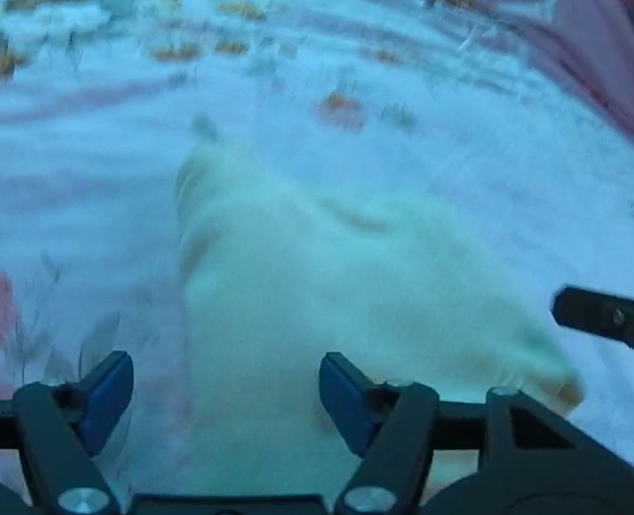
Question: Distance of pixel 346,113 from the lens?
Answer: 428 millimetres

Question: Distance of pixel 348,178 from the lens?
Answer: 353 millimetres

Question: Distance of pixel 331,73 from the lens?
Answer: 485 millimetres

